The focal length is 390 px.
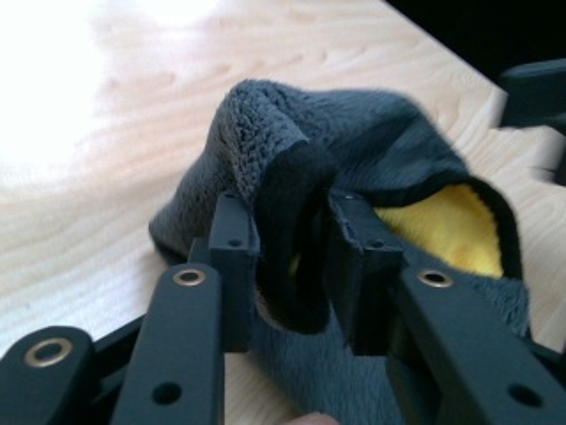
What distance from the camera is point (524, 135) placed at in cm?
40.8

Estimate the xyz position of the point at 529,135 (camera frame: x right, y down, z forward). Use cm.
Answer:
(25.0, -7.9, 41.2)

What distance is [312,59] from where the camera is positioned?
0.352 metres

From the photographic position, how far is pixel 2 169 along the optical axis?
0.565 ft

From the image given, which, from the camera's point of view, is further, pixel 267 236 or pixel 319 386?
pixel 319 386

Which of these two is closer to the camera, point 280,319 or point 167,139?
point 280,319

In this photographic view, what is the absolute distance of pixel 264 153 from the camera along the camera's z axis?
0.098 meters

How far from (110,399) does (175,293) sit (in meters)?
0.019

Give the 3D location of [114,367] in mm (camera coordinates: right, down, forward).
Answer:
(-29, 27, 64)

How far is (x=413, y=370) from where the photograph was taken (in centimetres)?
7.2

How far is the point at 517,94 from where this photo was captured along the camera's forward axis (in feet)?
0.476

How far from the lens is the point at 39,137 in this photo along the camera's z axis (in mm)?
191

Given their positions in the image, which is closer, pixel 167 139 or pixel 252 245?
pixel 252 245

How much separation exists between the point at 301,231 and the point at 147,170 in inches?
5.21

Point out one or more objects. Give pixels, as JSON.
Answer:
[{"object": "cloth", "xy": [352, 133]}]

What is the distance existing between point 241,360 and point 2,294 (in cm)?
9.9

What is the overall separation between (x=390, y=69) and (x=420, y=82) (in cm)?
3.4

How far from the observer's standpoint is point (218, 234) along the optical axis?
0.271ft
